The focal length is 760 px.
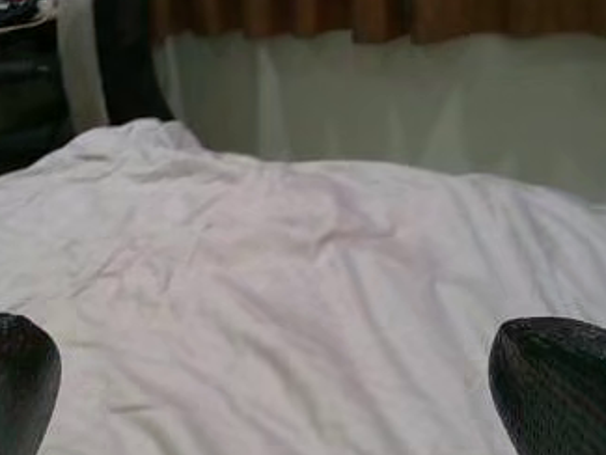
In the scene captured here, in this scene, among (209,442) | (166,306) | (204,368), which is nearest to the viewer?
(209,442)

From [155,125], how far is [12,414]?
125.6cm

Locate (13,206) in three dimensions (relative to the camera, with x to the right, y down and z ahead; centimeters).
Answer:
(-41.2, -3.0, 104.9)

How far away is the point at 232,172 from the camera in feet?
3.66

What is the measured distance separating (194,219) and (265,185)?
0.437ft

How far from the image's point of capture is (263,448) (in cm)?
57.7

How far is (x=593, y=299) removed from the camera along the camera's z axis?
0.78 meters

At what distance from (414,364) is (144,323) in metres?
0.27

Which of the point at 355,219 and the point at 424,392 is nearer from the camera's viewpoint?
the point at 424,392

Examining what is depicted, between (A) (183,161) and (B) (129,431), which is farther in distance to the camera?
(A) (183,161)

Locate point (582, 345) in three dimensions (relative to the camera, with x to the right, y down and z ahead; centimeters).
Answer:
(3.1, 1.4, 8.8)

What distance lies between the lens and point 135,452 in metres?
0.57

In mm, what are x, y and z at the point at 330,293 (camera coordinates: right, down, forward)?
(27, 71, 799)

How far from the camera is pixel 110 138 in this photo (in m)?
1.24

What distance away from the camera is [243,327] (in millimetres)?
741

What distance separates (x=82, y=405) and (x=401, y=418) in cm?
27.0

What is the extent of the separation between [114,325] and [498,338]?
0.68 m

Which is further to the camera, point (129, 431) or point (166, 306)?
point (166, 306)

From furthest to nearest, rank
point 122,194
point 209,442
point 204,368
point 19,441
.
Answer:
1. point 122,194
2. point 204,368
3. point 209,442
4. point 19,441

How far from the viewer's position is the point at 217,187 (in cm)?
106.8

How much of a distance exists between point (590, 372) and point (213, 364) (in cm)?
62.1

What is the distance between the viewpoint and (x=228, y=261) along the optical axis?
0.87m

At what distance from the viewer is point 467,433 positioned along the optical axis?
0.59 meters
